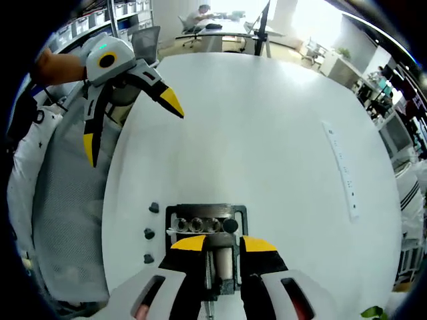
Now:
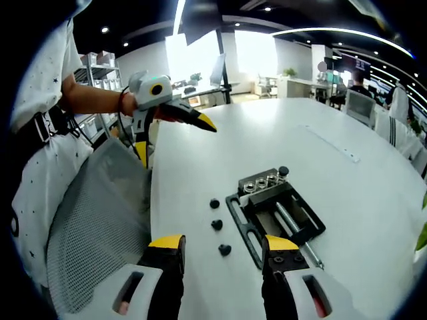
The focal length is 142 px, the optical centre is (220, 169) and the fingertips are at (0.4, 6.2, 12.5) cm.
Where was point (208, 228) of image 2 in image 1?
[142, 231]
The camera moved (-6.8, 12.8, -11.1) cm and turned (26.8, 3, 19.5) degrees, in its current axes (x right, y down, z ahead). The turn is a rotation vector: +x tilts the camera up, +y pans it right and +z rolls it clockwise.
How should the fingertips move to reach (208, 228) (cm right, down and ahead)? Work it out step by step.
Match in image 1: (142, 231)
Lens distortion: too large to triangulate
Depth by eye ≈ 23.1 cm
Right of the camera ≈ -2.1 cm
Down from the camera ≈ 10.2 cm
Offset = (right, down, depth) - fingertips = (-2.1, 10.2, 23.1) - (0.4, 6.2, 12.5) = (-2.5, 4.0, 10.6) cm
Between the fingers? no
